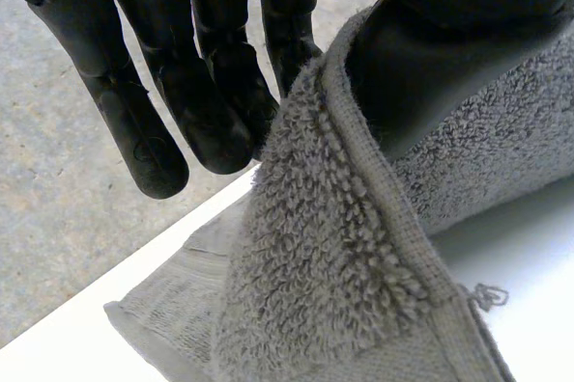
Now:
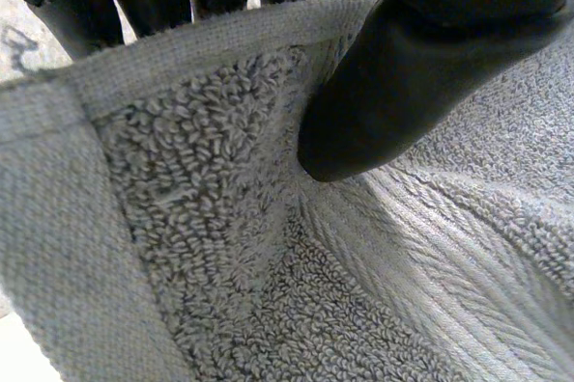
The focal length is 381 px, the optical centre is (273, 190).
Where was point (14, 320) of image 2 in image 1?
out of view
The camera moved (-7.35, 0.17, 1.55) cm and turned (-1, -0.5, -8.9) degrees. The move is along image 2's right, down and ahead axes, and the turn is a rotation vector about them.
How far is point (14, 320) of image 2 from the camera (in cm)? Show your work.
In image 1: out of view, so can't triangulate
Estimated depth ≈ 44.2 cm
